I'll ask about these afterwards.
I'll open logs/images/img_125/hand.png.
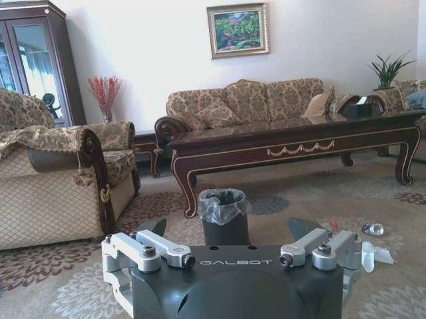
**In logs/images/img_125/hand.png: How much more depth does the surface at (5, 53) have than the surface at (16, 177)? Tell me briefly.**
Looks like 5.5 feet.

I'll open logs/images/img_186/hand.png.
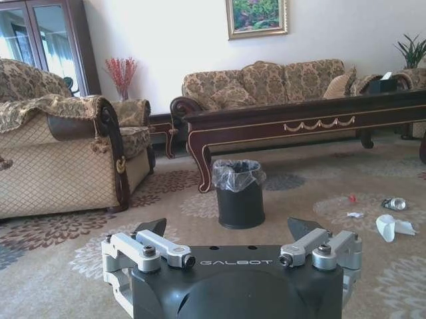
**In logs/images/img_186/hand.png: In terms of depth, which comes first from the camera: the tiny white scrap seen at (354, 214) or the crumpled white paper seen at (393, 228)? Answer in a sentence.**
The closer one is the crumpled white paper.

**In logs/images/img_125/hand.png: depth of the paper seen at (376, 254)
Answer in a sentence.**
I'd estimate 3.5 feet.

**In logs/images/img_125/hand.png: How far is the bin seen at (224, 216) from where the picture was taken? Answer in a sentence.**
The camera is 3.7 feet from the bin seen at (224, 216).

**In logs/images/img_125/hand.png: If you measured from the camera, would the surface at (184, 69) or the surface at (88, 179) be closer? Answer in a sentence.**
It looks like the surface at (88, 179) is nearer.

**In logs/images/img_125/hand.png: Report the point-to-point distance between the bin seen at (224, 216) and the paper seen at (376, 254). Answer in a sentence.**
They're about 2.1 feet apart.

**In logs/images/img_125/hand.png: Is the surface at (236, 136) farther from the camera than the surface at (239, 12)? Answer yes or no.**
no

